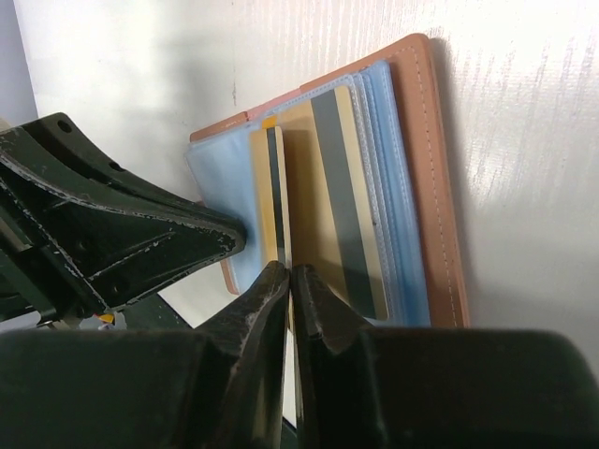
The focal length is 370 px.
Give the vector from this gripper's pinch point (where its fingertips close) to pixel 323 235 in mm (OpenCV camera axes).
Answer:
(13, -13, 3)

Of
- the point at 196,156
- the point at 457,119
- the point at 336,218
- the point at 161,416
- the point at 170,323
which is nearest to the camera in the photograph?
the point at 161,416

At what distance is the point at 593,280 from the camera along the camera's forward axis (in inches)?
3.77

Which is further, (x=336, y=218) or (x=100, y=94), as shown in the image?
(x=100, y=94)

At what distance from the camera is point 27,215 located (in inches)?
6.35

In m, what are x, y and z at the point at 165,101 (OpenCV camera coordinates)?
(-0.091, -0.083, 0.252)

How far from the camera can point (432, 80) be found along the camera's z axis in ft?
0.374

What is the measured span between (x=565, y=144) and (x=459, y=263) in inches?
1.81

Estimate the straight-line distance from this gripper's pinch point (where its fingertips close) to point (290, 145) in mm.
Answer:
51

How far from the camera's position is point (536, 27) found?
93 millimetres

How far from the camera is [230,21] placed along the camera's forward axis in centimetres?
18.2

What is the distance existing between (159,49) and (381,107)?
0.185m

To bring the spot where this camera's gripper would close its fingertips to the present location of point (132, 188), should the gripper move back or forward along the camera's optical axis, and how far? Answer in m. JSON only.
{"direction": "forward", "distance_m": 0.041}

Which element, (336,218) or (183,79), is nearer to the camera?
(336,218)

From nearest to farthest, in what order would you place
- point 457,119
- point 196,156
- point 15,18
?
point 457,119 < point 196,156 < point 15,18

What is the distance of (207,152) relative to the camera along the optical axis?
208 mm

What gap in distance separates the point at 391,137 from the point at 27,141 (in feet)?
0.523

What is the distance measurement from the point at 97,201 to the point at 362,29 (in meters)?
0.135

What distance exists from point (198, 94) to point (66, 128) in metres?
0.073

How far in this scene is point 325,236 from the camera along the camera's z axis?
15.2cm

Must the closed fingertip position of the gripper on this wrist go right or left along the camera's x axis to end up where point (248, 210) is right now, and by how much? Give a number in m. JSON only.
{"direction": "left", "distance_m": 0.023}

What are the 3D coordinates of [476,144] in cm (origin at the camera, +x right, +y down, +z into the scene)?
(5.4, -2.3, 11.0)

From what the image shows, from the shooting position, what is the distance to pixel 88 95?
377 millimetres

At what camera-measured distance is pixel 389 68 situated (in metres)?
0.120

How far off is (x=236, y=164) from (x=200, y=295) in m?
0.130

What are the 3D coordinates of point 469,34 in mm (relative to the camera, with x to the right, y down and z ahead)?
(50, -54, 105)

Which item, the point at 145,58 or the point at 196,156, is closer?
the point at 196,156
